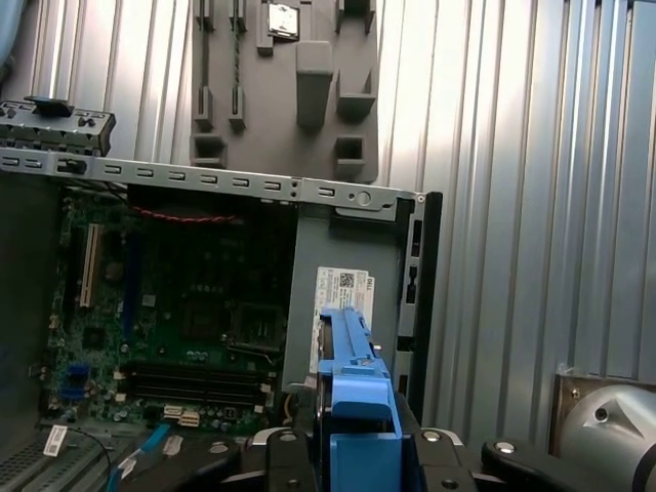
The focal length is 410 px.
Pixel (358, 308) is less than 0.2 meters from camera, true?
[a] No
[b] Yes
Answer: [a] No
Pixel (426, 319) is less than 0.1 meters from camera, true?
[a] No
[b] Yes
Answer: [a] No
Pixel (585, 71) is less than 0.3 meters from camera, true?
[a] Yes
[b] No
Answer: [b] No
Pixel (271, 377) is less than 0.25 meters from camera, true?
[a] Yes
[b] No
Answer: [b] No
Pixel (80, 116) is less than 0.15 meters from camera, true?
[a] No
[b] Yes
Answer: [a] No
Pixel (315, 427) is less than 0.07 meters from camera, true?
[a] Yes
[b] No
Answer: [b] No
